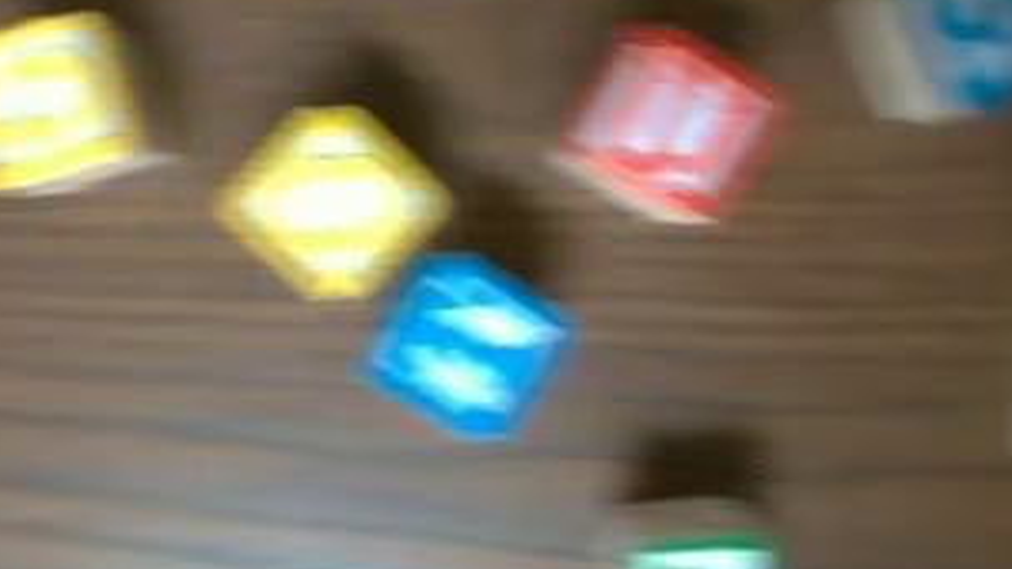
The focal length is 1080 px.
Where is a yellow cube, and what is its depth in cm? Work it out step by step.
Position in the image: (28, 84)
Edge pixels: (12, 26), (66, 187)
Span in the image = √((66 − 12)² + (187 − 26)²) = 170 px
Physical span ≈ 3.3 cm
Depth = focal length × physical span ÷ span in the image = 1080 × 3.3 ÷ 170 = 21.0 cm
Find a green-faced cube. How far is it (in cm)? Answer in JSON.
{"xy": [700, 554], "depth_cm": 23.1}
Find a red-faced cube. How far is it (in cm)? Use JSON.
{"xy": [670, 131], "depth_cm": 21.8}
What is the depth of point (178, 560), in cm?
26.6
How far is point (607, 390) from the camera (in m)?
0.257
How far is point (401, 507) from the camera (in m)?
0.263
